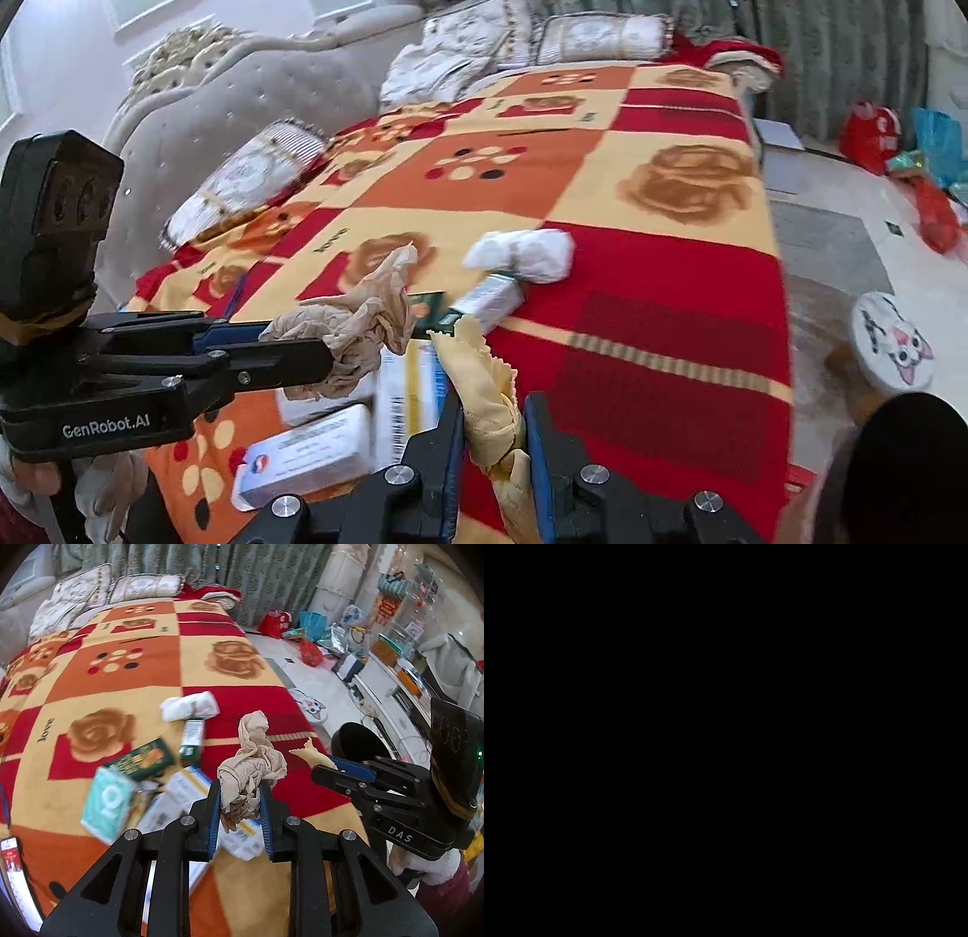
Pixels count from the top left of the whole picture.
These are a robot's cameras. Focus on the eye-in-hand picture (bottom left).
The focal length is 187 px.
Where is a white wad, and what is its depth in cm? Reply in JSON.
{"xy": [189, 707], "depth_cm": 26.3}
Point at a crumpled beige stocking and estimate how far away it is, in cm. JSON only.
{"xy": [251, 768], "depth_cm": 11.6}
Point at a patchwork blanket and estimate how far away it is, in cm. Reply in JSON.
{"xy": [145, 635], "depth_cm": 44.1}
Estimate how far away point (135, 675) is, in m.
0.320
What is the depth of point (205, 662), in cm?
39.5
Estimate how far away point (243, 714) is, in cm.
31.7
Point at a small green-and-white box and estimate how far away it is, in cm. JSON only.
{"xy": [192, 741], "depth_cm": 23.5}
